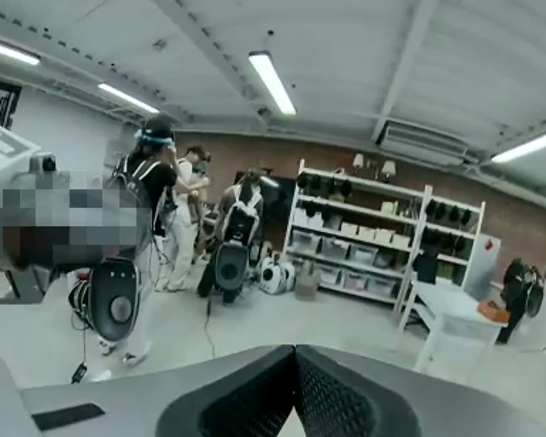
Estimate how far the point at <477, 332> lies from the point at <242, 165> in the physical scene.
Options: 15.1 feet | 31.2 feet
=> 15.1 feet
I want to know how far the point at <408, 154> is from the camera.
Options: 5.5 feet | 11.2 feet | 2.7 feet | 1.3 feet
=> 11.2 feet
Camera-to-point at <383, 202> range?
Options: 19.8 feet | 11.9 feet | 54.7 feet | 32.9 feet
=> 11.9 feet
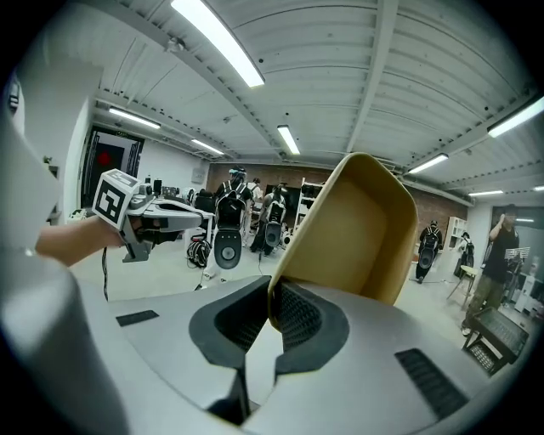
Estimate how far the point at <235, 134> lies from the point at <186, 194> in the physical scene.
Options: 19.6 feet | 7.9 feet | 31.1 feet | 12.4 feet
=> 7.9 feet
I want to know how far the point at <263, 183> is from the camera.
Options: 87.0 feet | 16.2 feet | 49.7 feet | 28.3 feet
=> 16.2 feet
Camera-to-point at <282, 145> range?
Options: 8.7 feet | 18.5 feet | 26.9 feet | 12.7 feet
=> 12.7 feet
